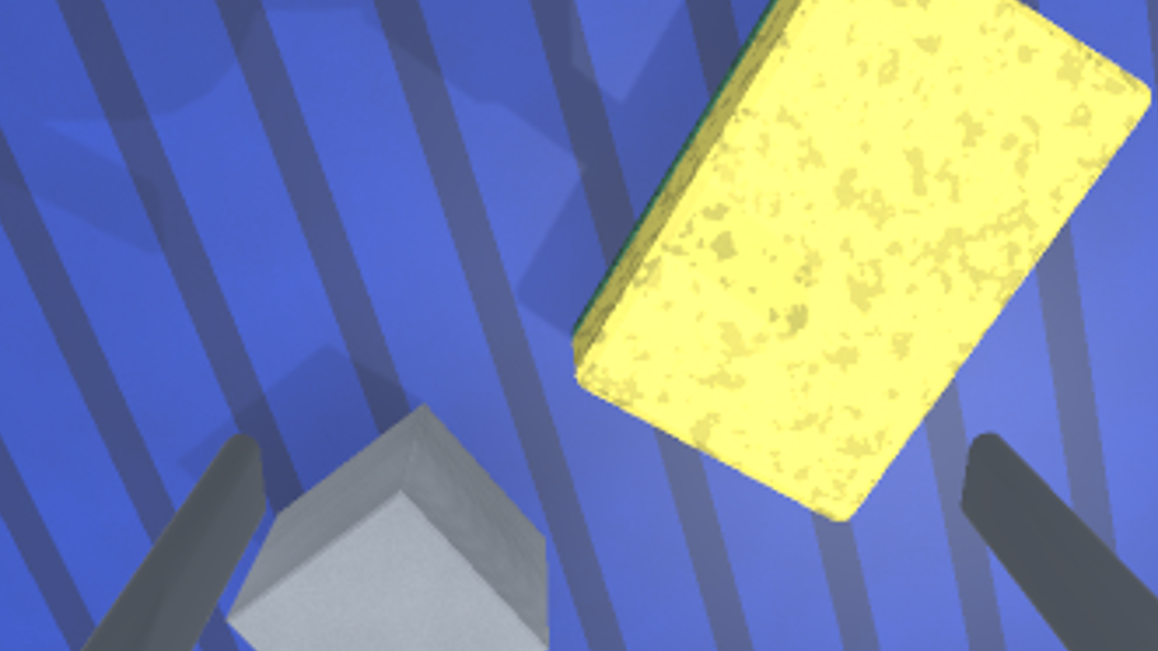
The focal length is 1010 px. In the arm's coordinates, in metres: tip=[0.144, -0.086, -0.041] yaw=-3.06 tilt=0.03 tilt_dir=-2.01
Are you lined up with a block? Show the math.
Block: at (397, 589)
Where the gripper would land: (596, 375)
Gap right in the picture ≈ -0.035 m
Gap up in the picture ≈ -0.034 m
Picture right, in the arm's axes = (cos(yaw), sin(yaw)) = (cos(-3.06), sin(-3.06)) = (-0.997, -0.082)
Picture up, in the arm's axes = (-sin(yaw), cos(yaw)) = (0.082, -0.997)
Move = gap right · picture right + gap up · picture up = -0.035 · (-0.997, -0.082) + (-0.034) · (0.082, -0.997) = (0.032, 0.037) m
Goal = tip + move = (0.144, -0.086) + (0.032, 0.037) = (0.176, -0.049) m
Length of the move = √(0.032² + 0.037²) = 0.049 m
Lined up (within 0.02 m)? 0.049 ≥ 0.02, so no
